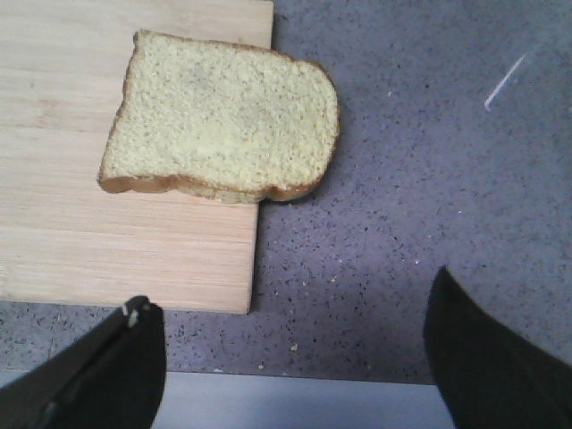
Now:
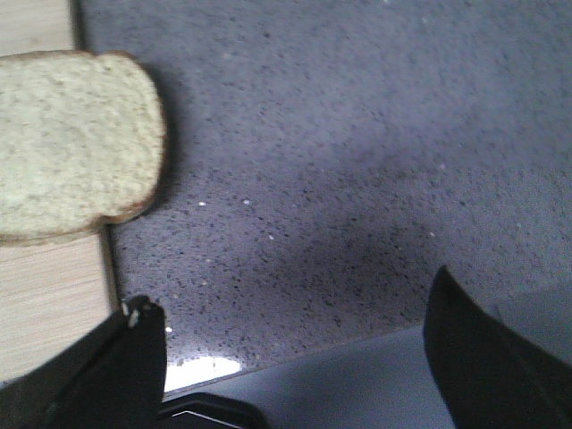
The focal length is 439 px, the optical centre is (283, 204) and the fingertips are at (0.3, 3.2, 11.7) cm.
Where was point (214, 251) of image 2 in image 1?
[346, 254]
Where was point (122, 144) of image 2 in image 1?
[302, 134]
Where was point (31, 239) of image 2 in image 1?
[211, 187]
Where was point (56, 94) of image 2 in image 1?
[257, 81]
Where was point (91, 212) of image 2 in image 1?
[265, 180]
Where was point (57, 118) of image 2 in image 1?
[254, 99]
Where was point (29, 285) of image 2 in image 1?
[189, 229]
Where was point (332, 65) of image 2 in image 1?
[482, 125]
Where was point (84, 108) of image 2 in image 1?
[277, 97]
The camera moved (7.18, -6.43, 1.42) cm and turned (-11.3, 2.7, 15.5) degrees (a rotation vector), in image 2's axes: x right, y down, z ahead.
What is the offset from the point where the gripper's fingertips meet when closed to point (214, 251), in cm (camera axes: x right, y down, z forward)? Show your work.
Same point in image 1: (346, 254)
Lens distortion: small
Without the rotation = (346, 254) rotated by (11.3, -2.7, -15.5) degrees = (325, 152)
Shift in x = 325 - 214 = 111 px
Pixels from centre = 325 - 283 = 42 px
Depth = (focal length × move right - pixels from centre × move ahead) / shift = (439 × 7.18 - 42 × 1.42) / 111 = (3152.02 - 59.64) / 111 = 3092.38 / 111 = 27.9 cm
Right of the camera = (x - centre x) × depth / focal length = (214 - 283) × 27.9 / 439 = -4.4 cm
Down from the camera = (y - centre y) × depth / focal length = (251 - 204) × 27.9 / 439 = 3.0 cm
Offset = (right, down, depth) - fingertips = (-4.4, 3.0, 27.9) - (0.3, 3.2, 11.7) = (-4.7, -0.2, 16.2) cm
If I closed now, would that point be between the fingertips? no
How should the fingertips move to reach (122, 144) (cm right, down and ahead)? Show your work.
Same point in image 1: (302, 134)
Lens distortion: small
Without the rotation = (302, 134) rotated by (11.3, -2.7, -15.5) degrees = (249, 42)
Shift in x = 249 - 122 = 127 px
Pixels from centre = 249 - 283 = -34 px
Depth = (focal length × move right - pixels from centre × move ahead) / shift = (439 × 7.18 - (-34) × 1.42) / 127 = (3152.02 - (-48.28)) / 127 = 3200.3 / 127 = 25.2 cm
Right of the camera = (x - centre x) × depth / focal length = (122 - 283) × 25.2 / 439 = -9.2 cm
Down from the camera = (y - centre y) × depth / focal length = (144 - 204) × 25.2 / 439 = -3.4 cm
Offset = (right, down, depth) - fingertips = (-9.2, -3.4, 25.2) - (0.3, 3.2, 11.7) = (-9.5, -6.6, 13.5) cm
If I closed now, would that point be between the fingertips? no
